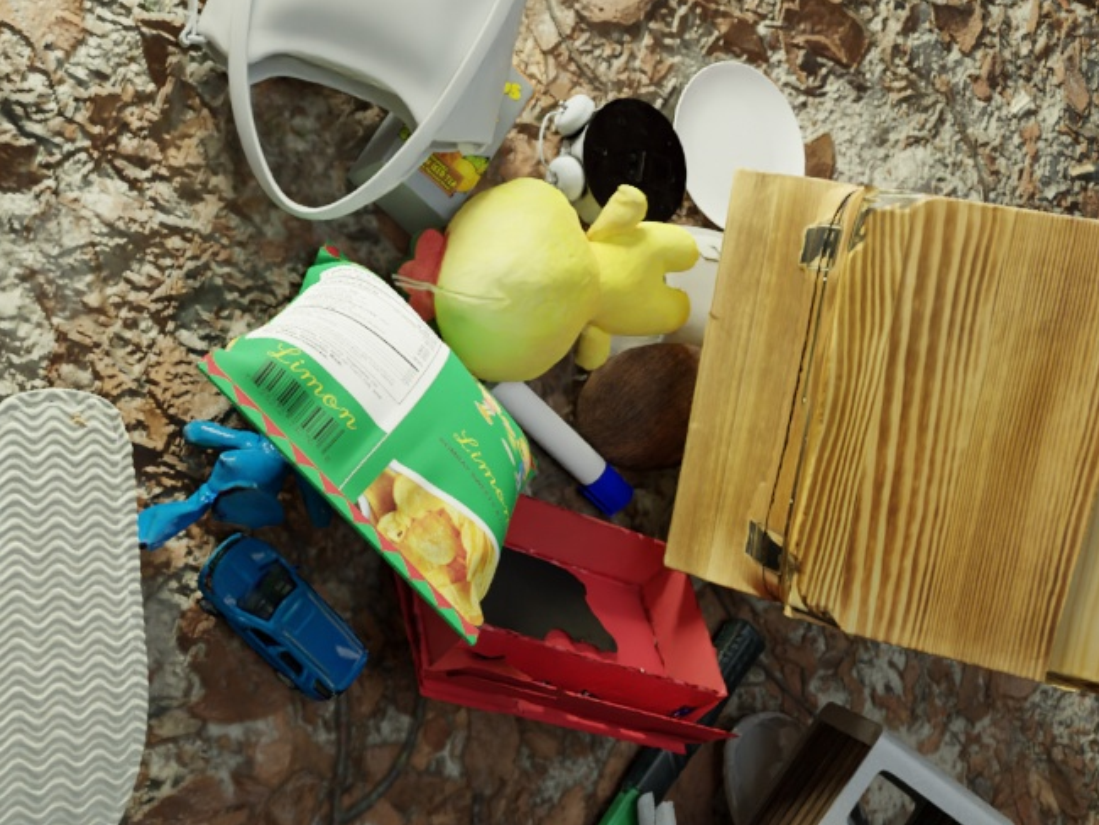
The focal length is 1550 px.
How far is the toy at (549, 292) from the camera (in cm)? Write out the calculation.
Edges: (401, 268), (691, 268)
Real size: about 18.8 cm
Size in pixels = 691 - 401 = 290 px
Depth = focal length * real size / size in pixels = 1550 * 18.8 / 290 = 100.5 cm
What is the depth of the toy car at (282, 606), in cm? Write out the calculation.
Edges: (214, 550), (350, 686)
Real size: about 11.6 cm
Size in pixels = sqrt((350 - 214)^2 + (686 - 550)^2) = 192 px
Depth = focal length * real size / size in pixels = 1550 * 11.6 / 192 = 93.6 cm
